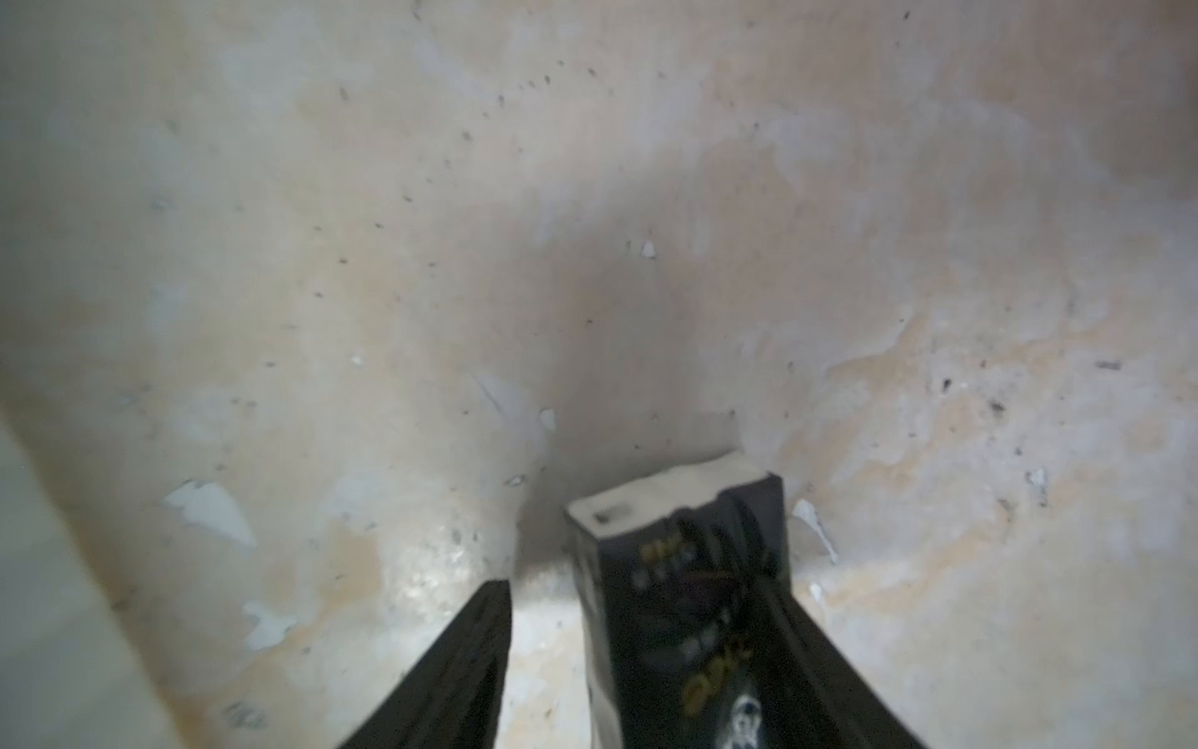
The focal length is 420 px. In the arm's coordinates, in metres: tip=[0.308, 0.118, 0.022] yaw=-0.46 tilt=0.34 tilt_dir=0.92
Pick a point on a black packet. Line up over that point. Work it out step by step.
Black packet: pixel (675, 538)
Where the gripper would land: (614, 606)
Gap right in the image ≈ 0.010 m
Gap up in the image ≈ 0.022 m
Image right, in the arm's axes = (cos(yaw), sin(yaw)) = (cos(-0.46), sin(-0.46)) = (0.896, -0.444)
Image up, in the arm's axes = (-sin(yaw), cos(yaw)) = (0.444, 0.896)
Move = gap right · image right + gap up · image up = 0.010 · (0.896, -0.444) + 0.022 · (0.444, 0.896) = (0.019, 0.015) m
Goal = tip + move = (0.308, 0.118) + (0.019, 0.015) = (0.327, 0.133) m
Length of the move = √(0.019² + 0.015²) = 0.024 m
Lined up before the move (within 0.02 m)? 0.024 ≥ 0.02, so no
